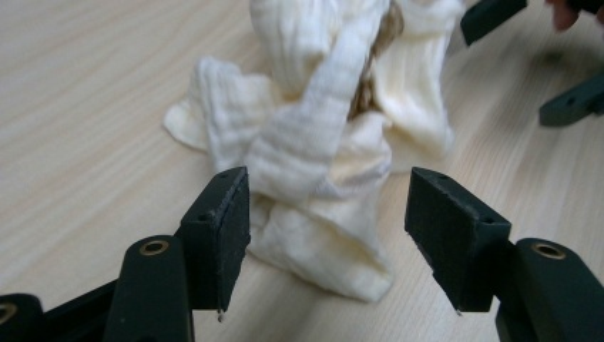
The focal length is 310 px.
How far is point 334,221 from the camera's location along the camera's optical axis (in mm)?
133

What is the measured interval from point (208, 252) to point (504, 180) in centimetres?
16.7

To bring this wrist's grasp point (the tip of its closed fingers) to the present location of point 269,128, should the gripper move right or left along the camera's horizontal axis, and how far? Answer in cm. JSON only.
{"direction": "left", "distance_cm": 2.3}

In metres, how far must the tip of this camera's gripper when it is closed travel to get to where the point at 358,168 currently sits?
0.030

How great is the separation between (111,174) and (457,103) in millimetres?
204

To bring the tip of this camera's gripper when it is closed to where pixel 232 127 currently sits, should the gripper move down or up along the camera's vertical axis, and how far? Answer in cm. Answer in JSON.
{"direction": "up", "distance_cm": 2.9}

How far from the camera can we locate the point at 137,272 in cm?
5.8

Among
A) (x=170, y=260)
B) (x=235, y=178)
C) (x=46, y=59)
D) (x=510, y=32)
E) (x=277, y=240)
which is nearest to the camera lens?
(x=170, y=260)

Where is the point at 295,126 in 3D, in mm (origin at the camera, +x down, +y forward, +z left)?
(-18, 123, 3)

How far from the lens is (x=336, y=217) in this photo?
0.439 feet

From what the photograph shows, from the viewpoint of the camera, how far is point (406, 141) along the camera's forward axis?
14.9cm

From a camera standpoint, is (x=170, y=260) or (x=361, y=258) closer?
(x=170, y=260)

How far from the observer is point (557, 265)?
2.36 inches

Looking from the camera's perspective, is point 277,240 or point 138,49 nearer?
point 277,240

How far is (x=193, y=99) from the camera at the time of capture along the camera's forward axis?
167mm

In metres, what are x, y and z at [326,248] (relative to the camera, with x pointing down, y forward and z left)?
(0.035, 0.139, -0.011)

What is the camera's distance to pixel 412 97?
13.8 cm

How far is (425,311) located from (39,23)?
28.3cm

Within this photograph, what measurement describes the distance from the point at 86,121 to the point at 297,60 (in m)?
0.120

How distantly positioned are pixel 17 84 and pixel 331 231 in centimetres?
19.3

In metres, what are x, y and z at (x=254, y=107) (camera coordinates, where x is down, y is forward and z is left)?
(-0.031, 0.151, 0.023)

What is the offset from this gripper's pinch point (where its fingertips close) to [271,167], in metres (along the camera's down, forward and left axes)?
(-0.009, 0.014, 0.022)

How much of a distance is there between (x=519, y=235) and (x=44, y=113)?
255mm

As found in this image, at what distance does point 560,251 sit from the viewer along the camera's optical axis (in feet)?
0.210

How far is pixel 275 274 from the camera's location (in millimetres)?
134

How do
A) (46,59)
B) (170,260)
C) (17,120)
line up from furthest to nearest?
1. (46,59)
2. (17,120)
3. (170,260)

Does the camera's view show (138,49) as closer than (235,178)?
No
